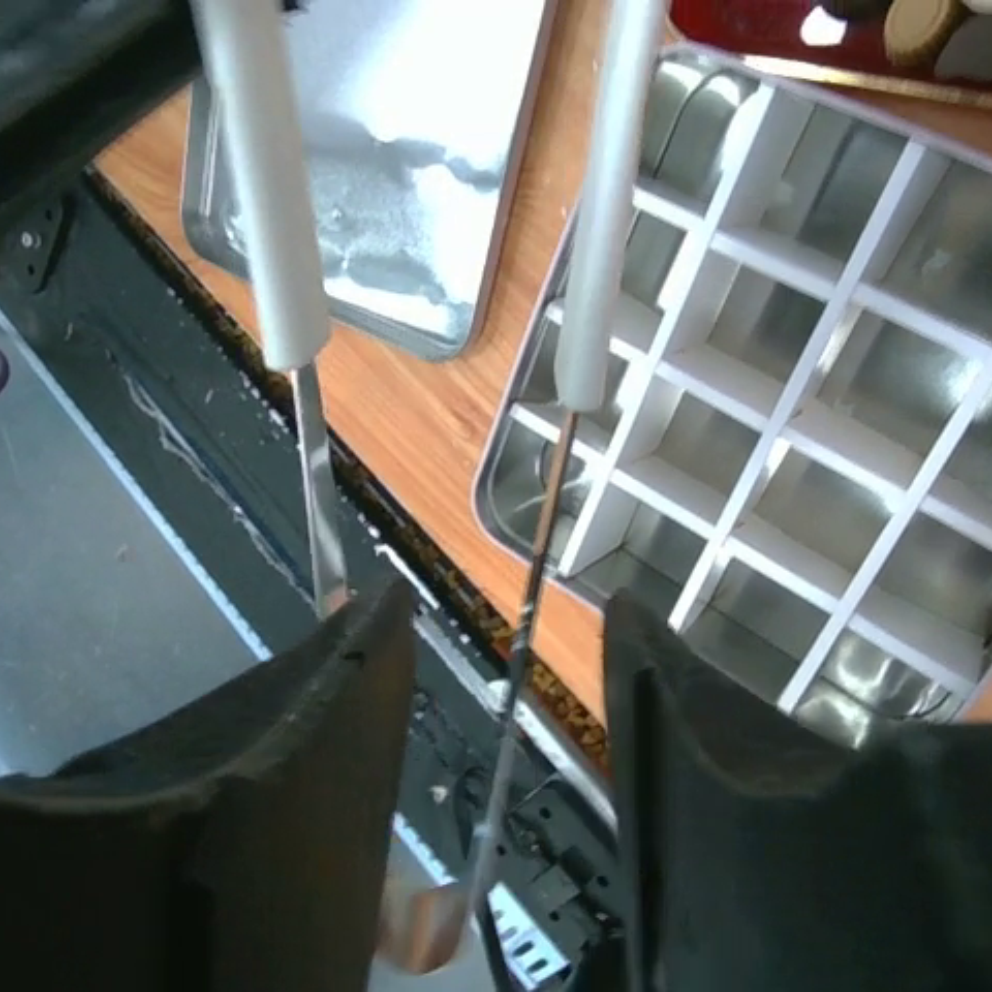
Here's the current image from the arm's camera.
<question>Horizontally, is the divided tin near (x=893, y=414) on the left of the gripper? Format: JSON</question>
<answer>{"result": false}</answer>
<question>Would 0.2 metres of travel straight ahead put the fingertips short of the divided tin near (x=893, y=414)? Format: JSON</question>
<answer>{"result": false}</answer>
